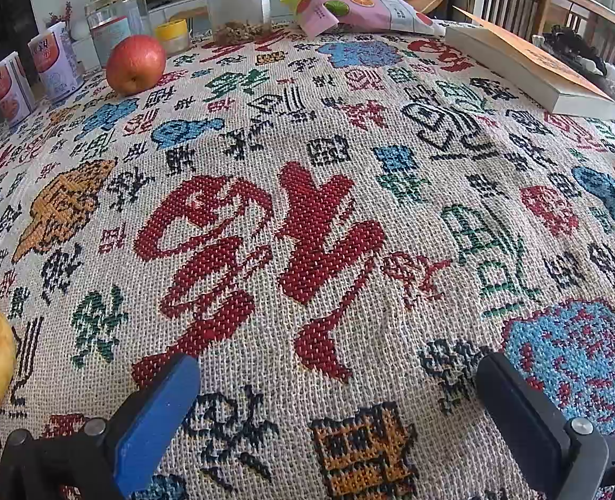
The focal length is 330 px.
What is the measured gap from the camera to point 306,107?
22.2 cm

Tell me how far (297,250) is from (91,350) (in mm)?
106

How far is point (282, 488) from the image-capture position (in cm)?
8.5

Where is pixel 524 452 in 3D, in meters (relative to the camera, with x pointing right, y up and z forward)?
(0.058, -0.055, 0.061)

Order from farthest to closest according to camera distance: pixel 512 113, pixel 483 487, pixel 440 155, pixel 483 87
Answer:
pixel 483 87, pixel 512 113, pixel 440 155, pixel 483 487

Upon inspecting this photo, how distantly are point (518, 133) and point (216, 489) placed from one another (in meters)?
0.271

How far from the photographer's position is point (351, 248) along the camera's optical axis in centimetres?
14.1

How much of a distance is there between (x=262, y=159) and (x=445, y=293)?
0.123 meters

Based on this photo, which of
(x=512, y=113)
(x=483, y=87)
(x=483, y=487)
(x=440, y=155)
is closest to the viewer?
(x=483, y=487)

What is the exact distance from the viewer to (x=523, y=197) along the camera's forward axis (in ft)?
0.510

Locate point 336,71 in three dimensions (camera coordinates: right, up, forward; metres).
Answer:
(0.023, 0.158, 0.260)

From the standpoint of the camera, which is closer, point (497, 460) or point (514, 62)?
point (497, 460)

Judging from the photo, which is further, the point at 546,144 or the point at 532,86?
the point at 532,86

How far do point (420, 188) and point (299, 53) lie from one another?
0.783 feet

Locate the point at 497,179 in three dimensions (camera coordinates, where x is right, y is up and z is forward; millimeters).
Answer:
(110, 43, 165)

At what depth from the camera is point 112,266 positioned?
0.147 metres

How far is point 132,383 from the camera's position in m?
0.109

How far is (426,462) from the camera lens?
0.278 ft

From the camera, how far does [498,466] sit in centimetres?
7.8

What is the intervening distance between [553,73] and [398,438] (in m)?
0.342

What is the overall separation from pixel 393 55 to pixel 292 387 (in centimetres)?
32.7

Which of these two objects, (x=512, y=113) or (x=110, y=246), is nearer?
(x=110, y=246)

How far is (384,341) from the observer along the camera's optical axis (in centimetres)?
11.2
